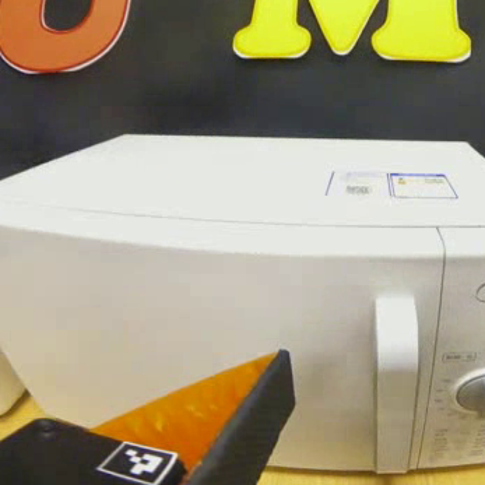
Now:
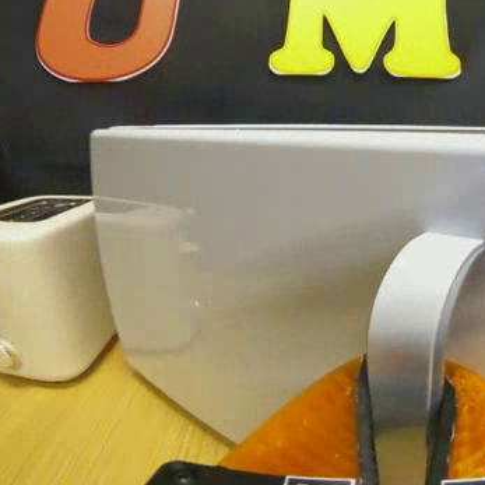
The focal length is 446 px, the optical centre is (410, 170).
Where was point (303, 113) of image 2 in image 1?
[268, 110]
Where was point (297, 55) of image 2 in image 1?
[266, 34]
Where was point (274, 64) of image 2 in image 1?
[239, 46]
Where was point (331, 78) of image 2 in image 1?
[308, 62]
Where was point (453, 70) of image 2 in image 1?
[461, 52]
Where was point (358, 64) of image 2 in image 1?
[340, 45]
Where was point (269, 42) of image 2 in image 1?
[234, 19]
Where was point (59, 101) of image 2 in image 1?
[20, 94]
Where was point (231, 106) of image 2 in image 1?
[197, 98]
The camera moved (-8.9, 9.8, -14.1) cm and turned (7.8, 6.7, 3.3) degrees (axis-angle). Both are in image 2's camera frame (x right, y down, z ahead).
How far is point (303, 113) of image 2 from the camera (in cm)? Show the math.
Match in image 1: (268, 110)
Lens distortion: too large to triangulate
Estimated depth ≈ 72.6 cm
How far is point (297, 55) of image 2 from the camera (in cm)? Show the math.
Match in image 1: (266, 34)
Lens distortion: too large to triangulate
Estimated depth ≈ 71.7 cm
